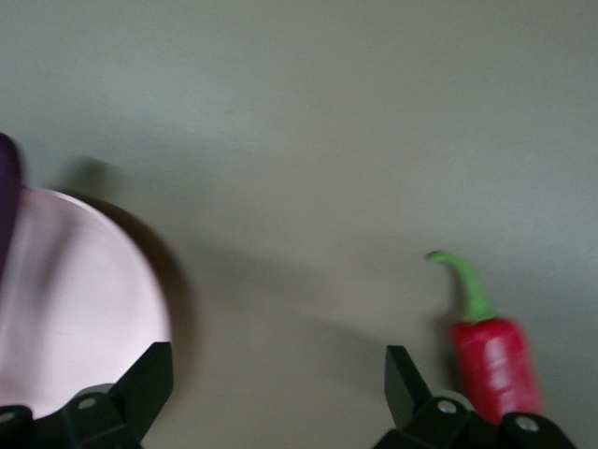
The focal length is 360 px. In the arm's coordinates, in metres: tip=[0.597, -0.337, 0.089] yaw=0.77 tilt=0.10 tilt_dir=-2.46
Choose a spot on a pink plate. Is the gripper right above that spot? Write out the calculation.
Pink plate: pixel (84, 311)
Where the gripper would land: (301, 305)
Offset right in the image ≈ -0.164 m
Offset up in the image ≈ -0.004 m
Image right, in the arm's axes = (cos(yaw), sin(yaw)) = (cos(0.77), sin(0.77)) = (0.718, 0.696)
Image up, in the arm's axes = (-sin(yaw), cos(yaw)) = (-0.696, 0.718)
Move = offset right × image right + offset up × image up = -0.164 × (0.718, 0.696) + (-0.004) × (-0.696, 0.718) = (-0.115, -0.117) m
Target = tip + move = (0.597, -0.337) + (-0.115, -0.117) = (0.482, -0.454) m
Length of the move = √((-0.115)² + (-0.117)²) = 0.164 m
Lined up (within 0.02 m)? 0.164 ≥ 0.02, so no
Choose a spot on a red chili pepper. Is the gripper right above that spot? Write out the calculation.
Red chili pepper: pixel (497, 378)
Where the gripper would land: (301, 305)
Offset right in the image ≈ 0.120 m
Offset up in the image ≈ -0.033 m
Image right, in the arm's axes = (cos(yaw), sin(yaw)) = (cos(0.77), sin(0.77)) = (0.718, 0.696)
Image up, in the arm's axes = (-sin(yaw), cos(yaw)) = (-0.696, 0.718)
Move = offset right × image right + offset up × image up = 0.120 × (0.718, 0.696) + (-0.033) × (-0.696, 0.718) = (0.109, 0.060) m
Target = tip + move = (0.597, -0.337) + (0.109, 0.060) = (0.706, -0.277) m
Length of the move = √(0.109² + 0.060²) = 0.124 m
Lined up (within 0.02 m)? 0.124 ≥ 0.02, so no
